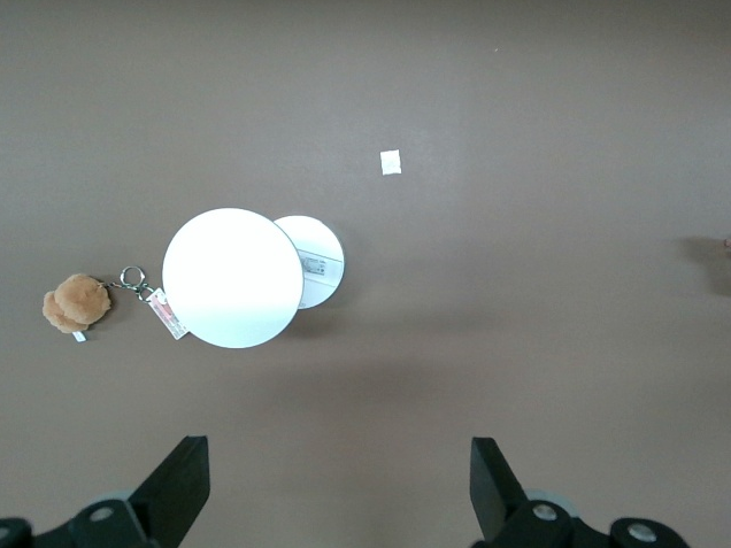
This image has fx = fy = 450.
Prompt: Estimate the camera's range to the round disc at pixel [233, 278]. In millimeters, please.
Response: 369mm

Prompt: how far away is the spot at [79, 203] from the camera in this shot
In millimeters, please.
Response: 583mm

Prompt: The fluffy brown plush at pixel [76, 303] is how far from the camera (millimeters)?
Response: 559mm

Prompt: I want to know how far the fluffy brown plush at pixel [76, 303] is from the round disc at pixel [233, 278]. In millimeters, please.
Response: 320mm

Prompt: Looking at this photo, what's the depth of the spot at [678, 450] (millimeters)?
Response: 629mm

